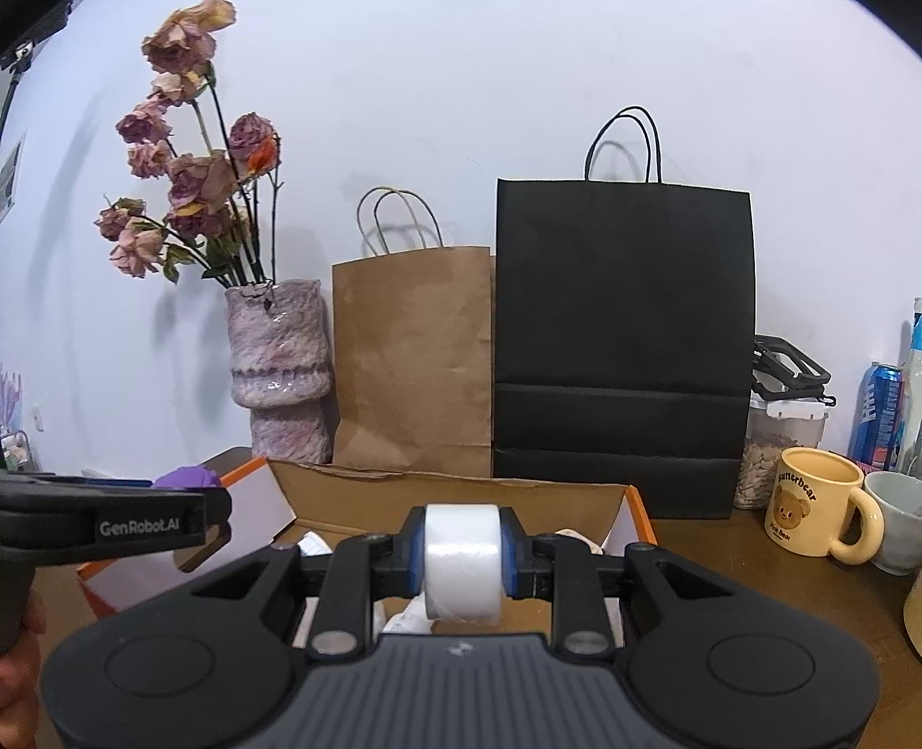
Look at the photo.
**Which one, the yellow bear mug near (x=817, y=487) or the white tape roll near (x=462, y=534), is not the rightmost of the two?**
The white tape roll

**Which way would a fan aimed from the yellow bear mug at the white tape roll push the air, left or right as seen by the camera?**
Left

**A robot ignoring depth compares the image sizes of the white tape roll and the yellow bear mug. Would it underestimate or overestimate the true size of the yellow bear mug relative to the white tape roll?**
Underestimate

